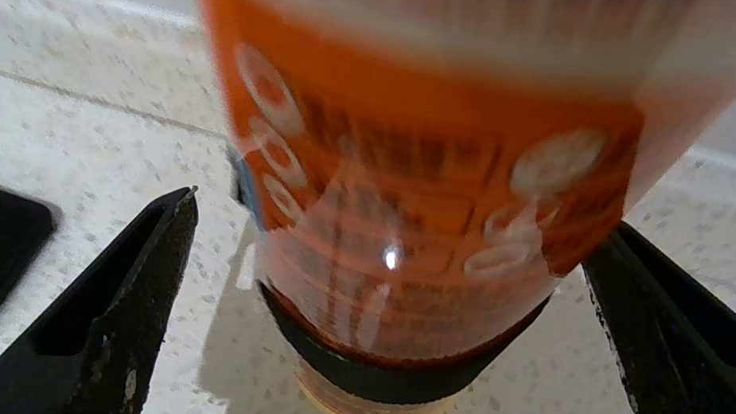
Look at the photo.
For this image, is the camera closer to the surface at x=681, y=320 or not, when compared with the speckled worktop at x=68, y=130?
Yes

